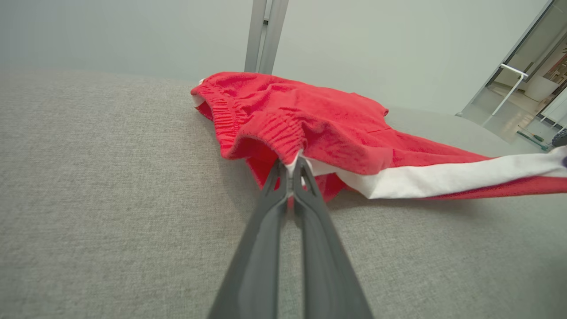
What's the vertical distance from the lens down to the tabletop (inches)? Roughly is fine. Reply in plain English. It's 5 inches up.
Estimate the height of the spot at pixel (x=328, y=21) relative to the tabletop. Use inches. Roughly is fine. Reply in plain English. It's 3 inches up.
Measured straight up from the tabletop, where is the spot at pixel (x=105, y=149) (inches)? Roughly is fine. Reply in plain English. It's 0 inches up.
